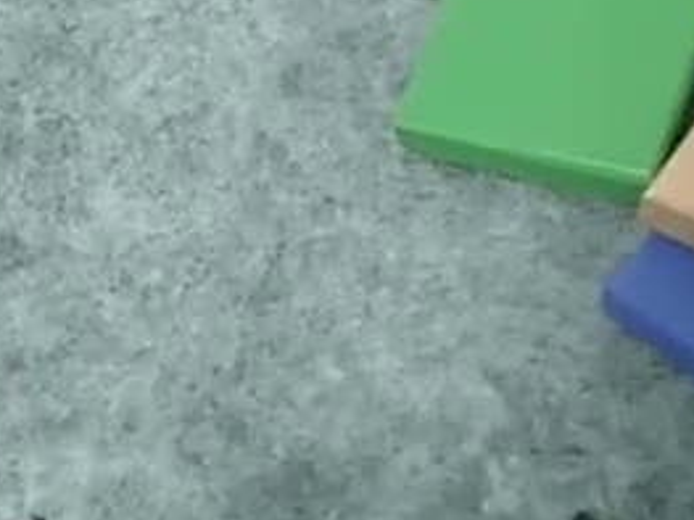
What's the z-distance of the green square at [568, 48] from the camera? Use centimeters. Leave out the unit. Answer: 17.2
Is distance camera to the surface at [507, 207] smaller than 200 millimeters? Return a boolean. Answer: true
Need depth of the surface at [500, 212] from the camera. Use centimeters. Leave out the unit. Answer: 17.1
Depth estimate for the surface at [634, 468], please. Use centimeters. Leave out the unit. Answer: 15.4
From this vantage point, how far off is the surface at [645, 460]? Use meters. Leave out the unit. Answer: 0.154
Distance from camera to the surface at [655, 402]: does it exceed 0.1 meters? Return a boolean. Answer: true
